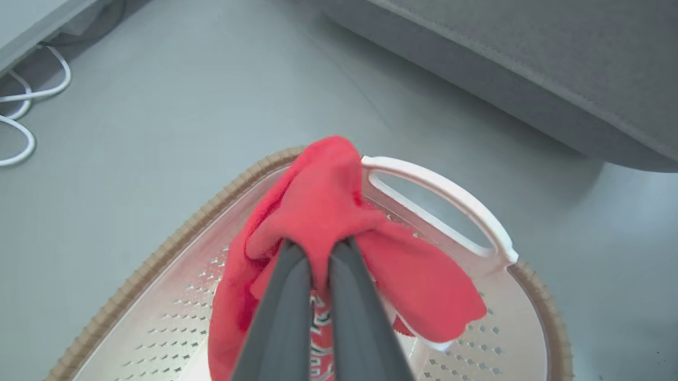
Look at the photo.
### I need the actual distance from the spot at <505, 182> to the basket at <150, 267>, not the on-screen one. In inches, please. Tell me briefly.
Looks like 15.4 inches.

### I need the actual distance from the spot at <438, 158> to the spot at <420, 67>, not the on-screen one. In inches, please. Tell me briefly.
Looks like 6.1 inches.

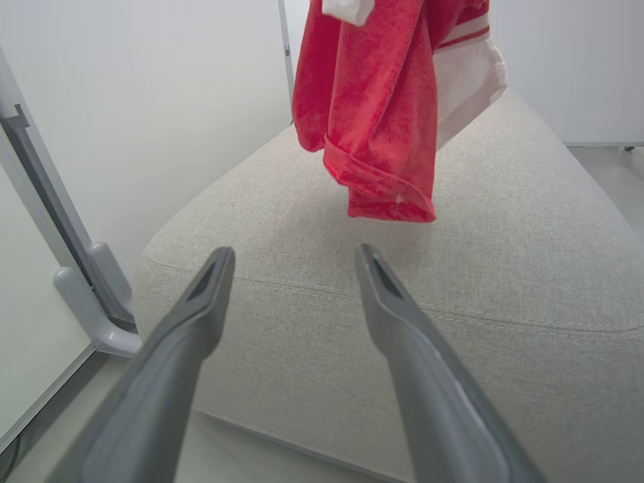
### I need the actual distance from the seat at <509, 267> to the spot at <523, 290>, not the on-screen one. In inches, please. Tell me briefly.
Looks like 0.8 inches.

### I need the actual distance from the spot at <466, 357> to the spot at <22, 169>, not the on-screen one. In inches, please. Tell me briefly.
Looks like 25.1 inches.

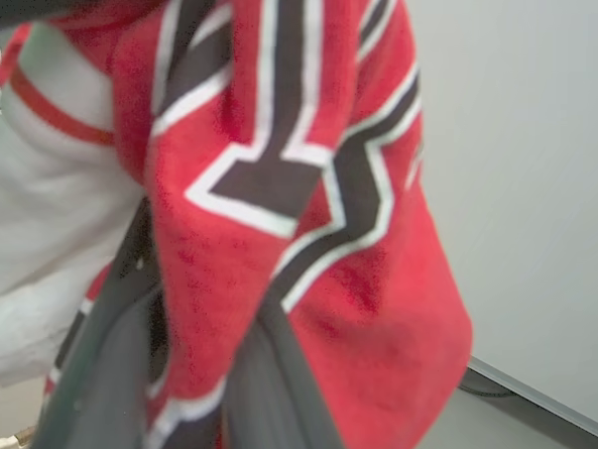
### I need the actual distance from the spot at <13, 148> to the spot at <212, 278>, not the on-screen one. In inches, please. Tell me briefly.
Looks like 1.8 inches.

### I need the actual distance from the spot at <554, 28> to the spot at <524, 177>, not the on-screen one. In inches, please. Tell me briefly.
Looks like 6.1 inches.

